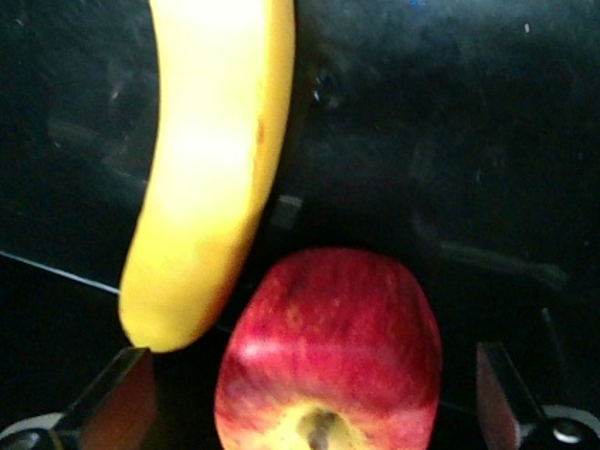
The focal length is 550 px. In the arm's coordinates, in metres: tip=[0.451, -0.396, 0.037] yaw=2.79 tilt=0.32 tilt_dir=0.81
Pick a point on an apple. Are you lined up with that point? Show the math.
Apple: at (328, 364)
Spot straight below the gripper: (318, 357)
Error right in the image: about 0.006 m
Error up in the image: about 0.015 m
Image right, in the arm's axes = (cos(yaw), sin(yaw)) = (cos(2.79), sin(2.79)) = (-0.939, 0.344)
Image up, in the arm's axes = (-sin(yaw), cos(yaw)) = (-0.344, -0.939)
Move = error right * image right + error up * image up = 0.006 * (-0.939, 0.344) + 0.015 * (-0.344, -0.939) = (-0.011, -0.012) m
Goal = tip + move = (0.451, -0.396) + (-0.011, -0.012) = (0.440, -0.408) m
Length of the move = sqrt((-0.011)^2 + (-0.012)^2) = 0.016 m
Lined up (within 0.02 m)? 0.016 < 0.02, so yes
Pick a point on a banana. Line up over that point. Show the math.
Banana: at (216, 87)
Spot straight below the gripper: (318, 357)
Error right in the image: about -0.026 m
Error up in the image: about 0.081 m
Image right, in the arm's axes = (cos(yaw), sin(yaw)) = (cos(2.79), sin(2.79)) = (-0.939, 0.344)
Image up, in the arm's axes = (-sin(yaw), cos(yaw)) = (-0.344, -0.939)
Move = error right * image right + error up * image up = -0.026 * (-0.939, 0.344) + 0.081 * (-0.344, -0.939) = (-0.003, -0.085) m
Goal = tip + move = (0.451, -0.396) + (-0.003, -0.085) = (0.448, -0.481) m
Length of the move = sqrt((-0.003)^2 + (-0.085)^2) = 0.085 m
Lined up already (within 0.02 m)? 0.085 >= 0.02, so no
